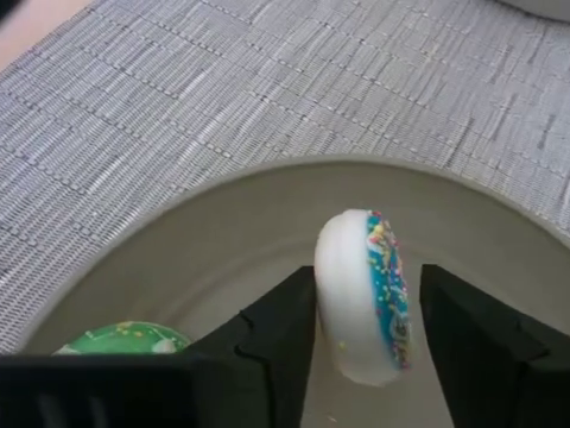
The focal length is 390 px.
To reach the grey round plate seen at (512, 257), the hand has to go right.
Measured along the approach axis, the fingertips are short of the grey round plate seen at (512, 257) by 0.026 m.
